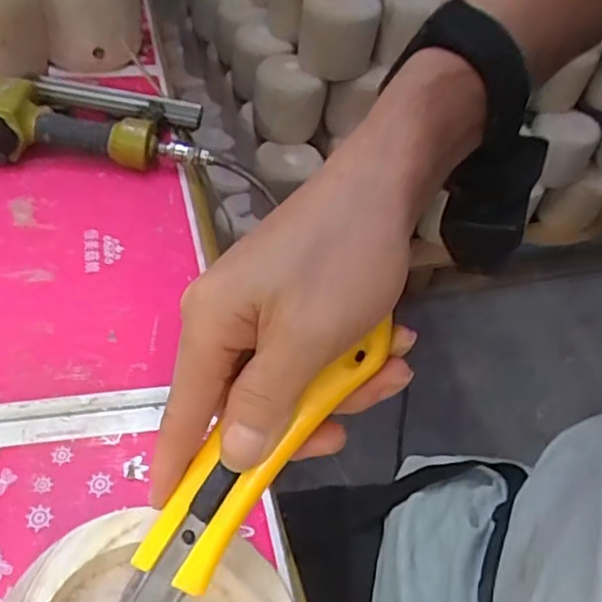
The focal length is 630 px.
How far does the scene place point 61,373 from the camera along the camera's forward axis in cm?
47.1

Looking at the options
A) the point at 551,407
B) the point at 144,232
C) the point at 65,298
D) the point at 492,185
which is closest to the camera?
the point at 492,185

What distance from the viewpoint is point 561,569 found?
1.129 ft

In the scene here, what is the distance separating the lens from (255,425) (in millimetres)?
215

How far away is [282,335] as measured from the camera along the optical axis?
0.660ft

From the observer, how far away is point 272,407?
0.214 m

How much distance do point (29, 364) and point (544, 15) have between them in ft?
1.328

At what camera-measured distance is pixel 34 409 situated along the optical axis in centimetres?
44.6

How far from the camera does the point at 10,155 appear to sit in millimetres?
619

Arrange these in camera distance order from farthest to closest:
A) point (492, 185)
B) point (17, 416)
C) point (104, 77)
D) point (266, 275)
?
1. point (104, 77)
2. point (17, 416)
3. point (492, 185)
4. point (266, 275)

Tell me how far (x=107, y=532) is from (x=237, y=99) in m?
1.249

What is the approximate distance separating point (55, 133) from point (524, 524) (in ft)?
1.809

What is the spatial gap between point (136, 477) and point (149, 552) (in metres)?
0.200

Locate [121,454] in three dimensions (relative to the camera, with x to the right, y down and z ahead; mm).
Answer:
(-128, 109, 433)

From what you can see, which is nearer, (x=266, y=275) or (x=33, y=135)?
(x=266, y=275)

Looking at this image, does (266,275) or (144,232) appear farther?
(144,232)

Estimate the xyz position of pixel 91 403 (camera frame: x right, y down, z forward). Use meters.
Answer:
(-0.157, 0.076, 0.455)

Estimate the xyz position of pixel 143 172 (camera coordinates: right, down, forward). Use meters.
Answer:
(-0.172, -0.139, 0.665)

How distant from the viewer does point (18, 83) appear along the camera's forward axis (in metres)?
0.623

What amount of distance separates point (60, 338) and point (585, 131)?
1.391m

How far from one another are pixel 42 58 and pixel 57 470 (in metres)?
0.583

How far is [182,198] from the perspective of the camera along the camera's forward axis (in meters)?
0.631

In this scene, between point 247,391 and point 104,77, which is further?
point 104,77
